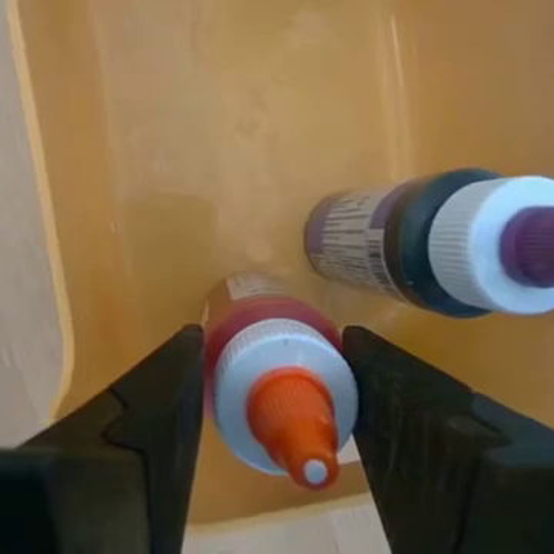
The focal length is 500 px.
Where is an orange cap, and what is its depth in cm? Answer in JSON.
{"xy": [277, 383], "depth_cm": 8.4}
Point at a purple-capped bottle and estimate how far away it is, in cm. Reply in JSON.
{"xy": [453, 239], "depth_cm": 9.9}
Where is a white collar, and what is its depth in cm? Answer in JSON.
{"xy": [237, 362], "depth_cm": 8.9}
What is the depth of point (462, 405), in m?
0.07
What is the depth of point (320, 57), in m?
0.18
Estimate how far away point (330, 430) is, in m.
0.07
